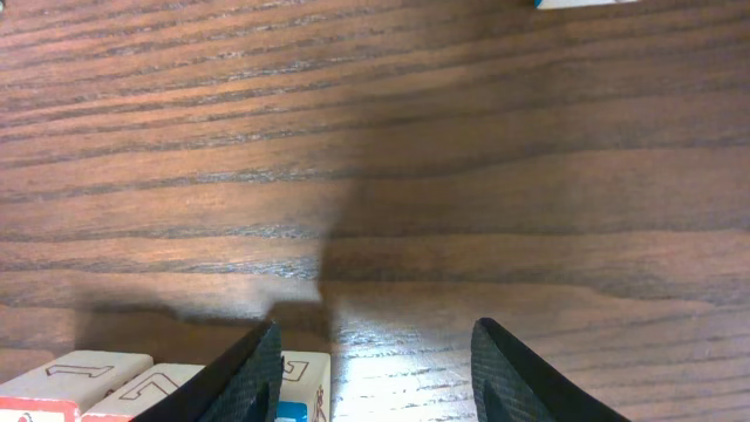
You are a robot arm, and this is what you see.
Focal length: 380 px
Shift the hand to face the block at [53, 393]: how much over and up or down? Roughly is fine. left: 8 cm / down: 2 cm
